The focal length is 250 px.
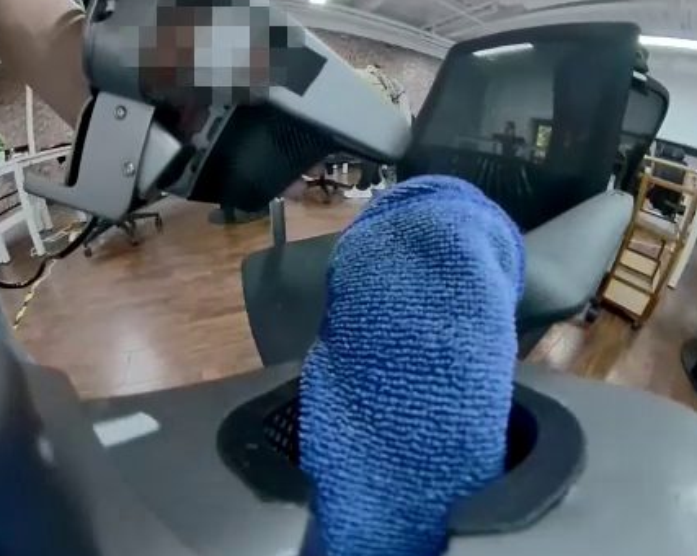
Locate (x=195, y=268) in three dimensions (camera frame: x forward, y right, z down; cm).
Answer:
(138.1, -89.1, -3.0)

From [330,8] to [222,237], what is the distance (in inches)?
135.58

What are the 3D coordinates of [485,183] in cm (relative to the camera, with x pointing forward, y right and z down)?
(40.9, 26.7, -18.2)

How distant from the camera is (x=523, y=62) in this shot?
29.0 cm

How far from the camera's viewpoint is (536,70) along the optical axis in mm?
272

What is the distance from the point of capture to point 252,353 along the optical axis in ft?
3.051

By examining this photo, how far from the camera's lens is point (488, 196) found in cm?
40.7

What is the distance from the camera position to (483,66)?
0.367 m

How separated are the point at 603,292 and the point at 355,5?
4.841m

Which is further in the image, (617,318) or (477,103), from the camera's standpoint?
(617,318)

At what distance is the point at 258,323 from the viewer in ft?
1.218

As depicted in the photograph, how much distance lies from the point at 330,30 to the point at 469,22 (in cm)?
225.0

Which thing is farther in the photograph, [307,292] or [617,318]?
[617,318]

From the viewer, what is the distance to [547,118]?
271 millimetres

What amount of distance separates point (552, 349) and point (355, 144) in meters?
1.045

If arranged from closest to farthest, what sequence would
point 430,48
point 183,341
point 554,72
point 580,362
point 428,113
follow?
point 554,72, point 428,113, point 580,362, point 183,341, point 430,48

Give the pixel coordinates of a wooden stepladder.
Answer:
[648, 235]

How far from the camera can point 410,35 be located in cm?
280.6
